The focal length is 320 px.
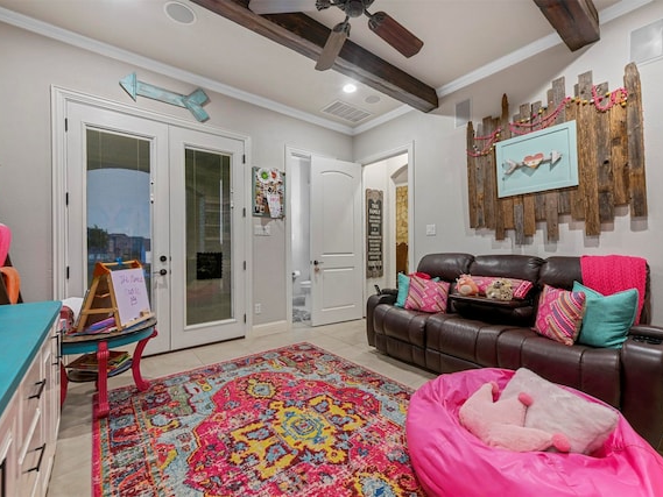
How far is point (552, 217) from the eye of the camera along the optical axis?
2816 millimetres

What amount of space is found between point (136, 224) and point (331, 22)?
2.54m

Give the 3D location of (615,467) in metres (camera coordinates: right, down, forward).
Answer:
(1.06, 0.82, 1.21)

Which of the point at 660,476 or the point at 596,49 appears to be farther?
the point at 596,49

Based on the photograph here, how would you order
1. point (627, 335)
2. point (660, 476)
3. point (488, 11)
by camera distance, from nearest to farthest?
point (660, 476)
point (627, 335)
point (488, 11)

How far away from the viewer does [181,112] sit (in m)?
3.31

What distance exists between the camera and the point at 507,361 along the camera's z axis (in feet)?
7.26

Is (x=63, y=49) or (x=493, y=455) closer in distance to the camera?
(x=493, y=455)

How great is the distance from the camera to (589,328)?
204 cm

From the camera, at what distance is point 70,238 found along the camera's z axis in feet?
8.81

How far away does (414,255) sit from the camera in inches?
156

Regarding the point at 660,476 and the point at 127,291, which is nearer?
the point at 660,476

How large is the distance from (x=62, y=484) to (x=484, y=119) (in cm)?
419

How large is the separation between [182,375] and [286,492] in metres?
1.61

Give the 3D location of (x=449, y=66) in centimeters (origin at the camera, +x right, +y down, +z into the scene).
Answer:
(120, -186, 326)

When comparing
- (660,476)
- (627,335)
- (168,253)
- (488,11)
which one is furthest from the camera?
(168,253)

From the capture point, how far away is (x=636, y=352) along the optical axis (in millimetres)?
1751

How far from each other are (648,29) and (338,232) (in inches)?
134

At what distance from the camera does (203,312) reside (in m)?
3.48

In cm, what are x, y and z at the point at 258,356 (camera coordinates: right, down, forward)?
(-72, 106, 309)

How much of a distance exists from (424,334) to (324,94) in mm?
2912

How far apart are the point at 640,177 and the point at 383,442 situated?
8.53 ft

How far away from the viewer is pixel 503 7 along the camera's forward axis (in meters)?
2.45
